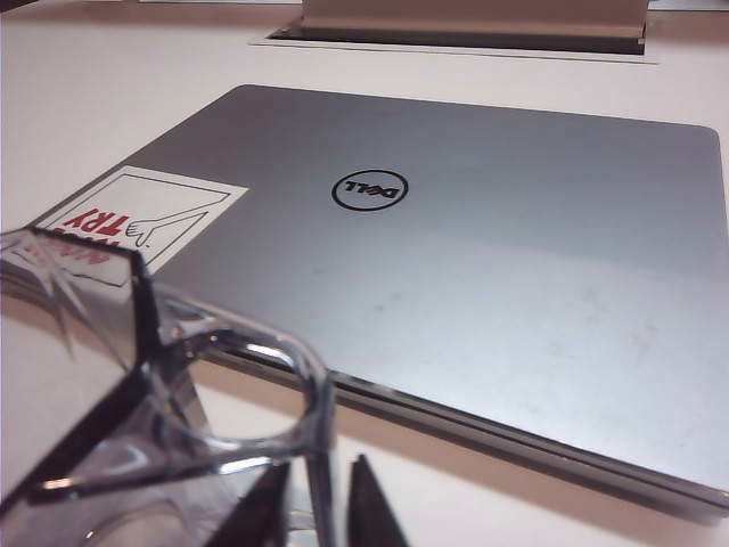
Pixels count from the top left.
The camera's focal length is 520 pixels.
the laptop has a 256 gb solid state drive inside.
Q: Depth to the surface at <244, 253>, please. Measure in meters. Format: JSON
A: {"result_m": 0.237}
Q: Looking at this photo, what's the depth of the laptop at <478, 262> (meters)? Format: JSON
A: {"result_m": 0.219}
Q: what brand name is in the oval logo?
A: dell
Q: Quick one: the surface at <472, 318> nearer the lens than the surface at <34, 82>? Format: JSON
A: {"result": true}
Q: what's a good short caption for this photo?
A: a closed laptop on a white table
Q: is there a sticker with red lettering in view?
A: yes, there is
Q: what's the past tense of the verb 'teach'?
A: taught
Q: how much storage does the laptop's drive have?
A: the laptop's drive has 256 gb of storage.
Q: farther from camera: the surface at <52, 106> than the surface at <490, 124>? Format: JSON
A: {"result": true}
